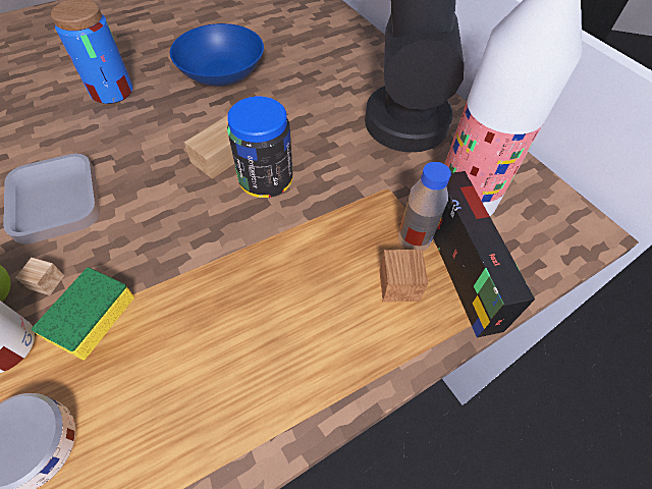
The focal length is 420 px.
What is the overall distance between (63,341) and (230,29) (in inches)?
23.58

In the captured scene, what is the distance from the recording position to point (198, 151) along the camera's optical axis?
596mm

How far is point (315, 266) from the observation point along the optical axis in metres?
0.540

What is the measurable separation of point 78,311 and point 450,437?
3.730 ft

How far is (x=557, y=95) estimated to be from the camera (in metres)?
0.429

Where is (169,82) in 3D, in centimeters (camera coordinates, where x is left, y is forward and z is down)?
(27.5, 74.5, -28.5)

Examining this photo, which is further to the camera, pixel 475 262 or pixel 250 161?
pixel 250 161

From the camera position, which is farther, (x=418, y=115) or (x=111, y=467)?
(x=418, y=115)

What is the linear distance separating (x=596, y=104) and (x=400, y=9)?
28.6 cm

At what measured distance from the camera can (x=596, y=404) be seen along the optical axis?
1320 mm

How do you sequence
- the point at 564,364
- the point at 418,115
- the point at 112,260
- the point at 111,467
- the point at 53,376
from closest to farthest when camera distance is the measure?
the point at 111,467
the point at 53,376
the point at 112,260
the point at 418,115
the point at 564,364

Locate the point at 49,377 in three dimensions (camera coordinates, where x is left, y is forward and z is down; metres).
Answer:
(0.297, 0.455, 0.143)

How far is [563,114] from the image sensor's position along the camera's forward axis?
1.979 ft

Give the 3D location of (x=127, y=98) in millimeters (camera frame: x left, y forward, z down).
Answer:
(335, 718, -247)

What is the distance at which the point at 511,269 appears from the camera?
44.2 centimetres

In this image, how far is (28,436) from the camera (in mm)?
390

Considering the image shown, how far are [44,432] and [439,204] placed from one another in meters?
0.455

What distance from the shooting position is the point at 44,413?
15.82 inches

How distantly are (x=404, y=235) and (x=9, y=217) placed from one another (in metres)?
0.513

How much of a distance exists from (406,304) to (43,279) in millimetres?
428

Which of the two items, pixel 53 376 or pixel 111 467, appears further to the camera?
pixel 53 376

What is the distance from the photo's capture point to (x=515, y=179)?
631mm

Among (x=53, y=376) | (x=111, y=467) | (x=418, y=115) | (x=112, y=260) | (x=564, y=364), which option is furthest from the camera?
(x=564, y=364)
